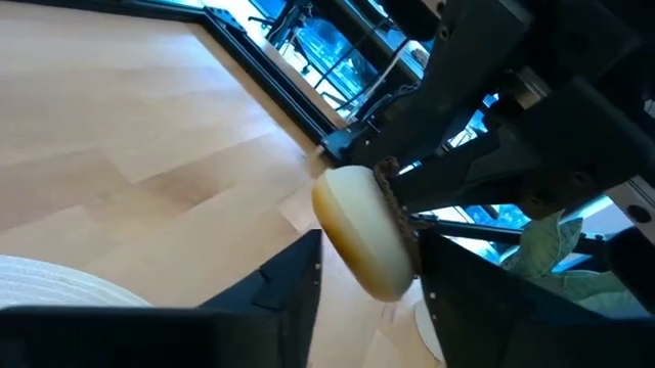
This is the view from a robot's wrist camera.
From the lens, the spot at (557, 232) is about 35.3 centimetres away.
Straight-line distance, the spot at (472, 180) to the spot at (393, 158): 2.7 centimetres.
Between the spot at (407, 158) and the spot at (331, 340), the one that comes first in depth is the spot at (407, 158).
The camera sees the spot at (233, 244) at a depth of 33.3 centimetres.
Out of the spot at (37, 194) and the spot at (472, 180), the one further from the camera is the spot at (37, 194).
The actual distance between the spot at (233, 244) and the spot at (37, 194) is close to 15.9 centimetres.
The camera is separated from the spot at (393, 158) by 11.5 centimetres.
